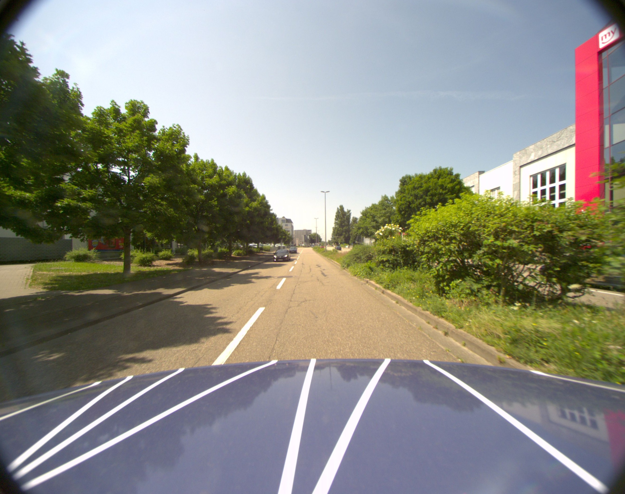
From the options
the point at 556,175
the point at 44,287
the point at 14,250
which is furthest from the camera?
the point at 556,175

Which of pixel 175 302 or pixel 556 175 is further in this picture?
pixel 556 175

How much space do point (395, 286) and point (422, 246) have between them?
216 centimetres

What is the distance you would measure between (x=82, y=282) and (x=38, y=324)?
256 inches

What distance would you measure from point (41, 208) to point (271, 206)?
1447 inches

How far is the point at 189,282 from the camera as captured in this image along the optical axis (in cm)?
1048

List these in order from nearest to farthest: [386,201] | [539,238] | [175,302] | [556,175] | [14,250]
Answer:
[539,238]
[175,302]
[14,250]
[556,175]
[386,201]

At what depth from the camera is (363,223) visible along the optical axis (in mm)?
68480

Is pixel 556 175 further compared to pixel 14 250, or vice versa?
pixel 556 175

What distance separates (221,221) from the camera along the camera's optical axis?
17.0m

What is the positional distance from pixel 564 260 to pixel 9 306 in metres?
13.3

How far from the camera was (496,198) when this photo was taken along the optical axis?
3251 centimetres

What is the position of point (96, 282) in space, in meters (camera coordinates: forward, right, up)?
(10.02, -9.92, -1.50)

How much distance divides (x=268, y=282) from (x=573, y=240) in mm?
9889

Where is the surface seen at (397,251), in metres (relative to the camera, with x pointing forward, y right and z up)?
(9.18, 3.50, -0.09)

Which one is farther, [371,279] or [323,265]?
[323,265]

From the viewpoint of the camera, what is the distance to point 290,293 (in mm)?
8094

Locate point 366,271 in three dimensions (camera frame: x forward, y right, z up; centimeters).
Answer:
(969, 232, -96)

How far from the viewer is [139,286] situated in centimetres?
927

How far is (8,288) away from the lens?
26.5ft

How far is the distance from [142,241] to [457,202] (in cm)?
3138

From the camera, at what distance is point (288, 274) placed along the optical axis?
1375 centimetres

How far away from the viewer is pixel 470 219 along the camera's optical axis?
4.63 metres
